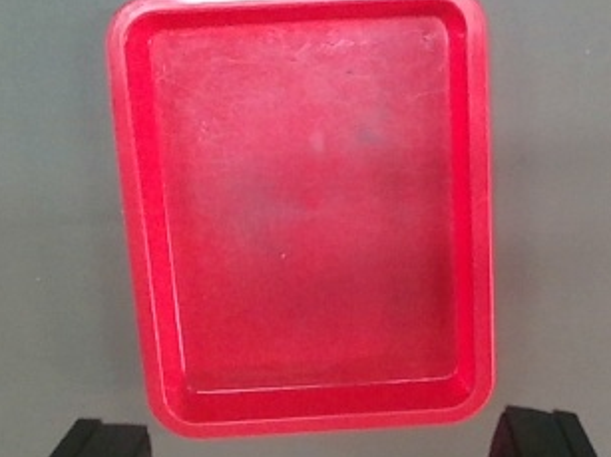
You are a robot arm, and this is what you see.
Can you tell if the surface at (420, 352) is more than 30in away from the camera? No.
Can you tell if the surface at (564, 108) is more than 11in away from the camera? Yes.
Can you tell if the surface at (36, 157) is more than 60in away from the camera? No.
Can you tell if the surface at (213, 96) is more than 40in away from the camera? No.
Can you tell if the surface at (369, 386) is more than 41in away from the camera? No.
